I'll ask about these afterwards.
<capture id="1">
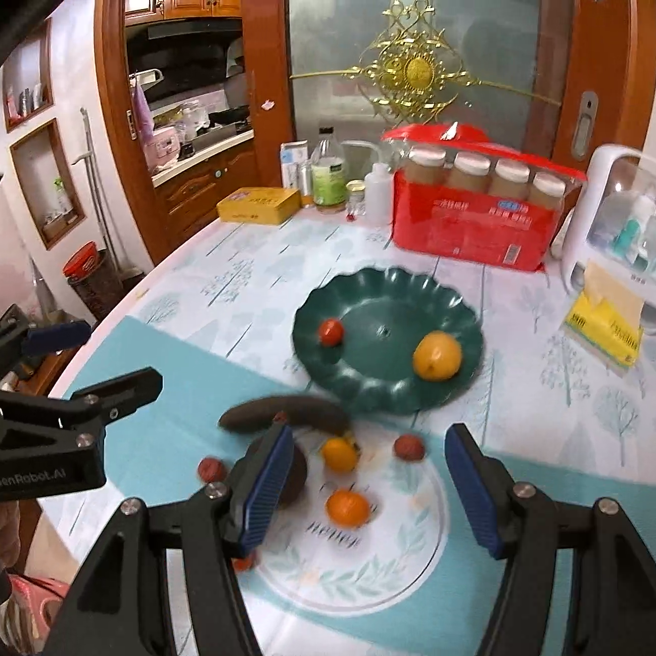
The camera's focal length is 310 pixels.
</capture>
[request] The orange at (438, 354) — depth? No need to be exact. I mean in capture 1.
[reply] 328 mm
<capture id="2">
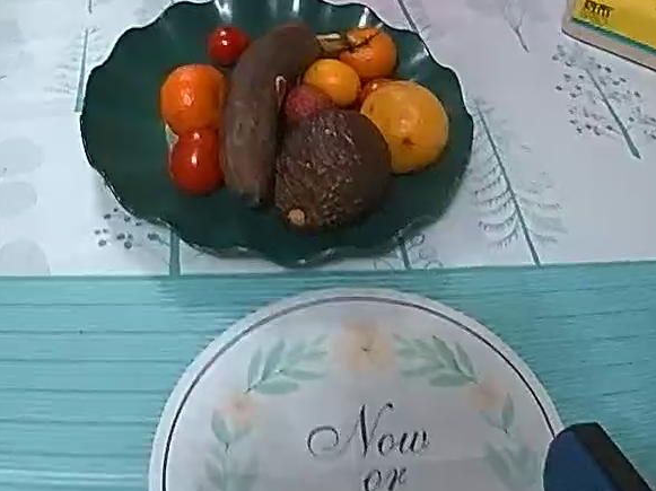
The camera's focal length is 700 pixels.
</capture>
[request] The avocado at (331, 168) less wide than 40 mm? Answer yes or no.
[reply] No
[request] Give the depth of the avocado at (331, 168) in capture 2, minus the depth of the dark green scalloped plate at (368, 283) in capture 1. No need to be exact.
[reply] -103 mm
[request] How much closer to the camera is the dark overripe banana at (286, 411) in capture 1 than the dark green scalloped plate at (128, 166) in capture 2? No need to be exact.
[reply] 98 mm
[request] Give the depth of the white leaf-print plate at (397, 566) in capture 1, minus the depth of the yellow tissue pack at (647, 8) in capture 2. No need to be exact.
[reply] -241 mm
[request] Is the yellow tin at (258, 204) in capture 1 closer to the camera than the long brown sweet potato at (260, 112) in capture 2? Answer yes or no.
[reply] No
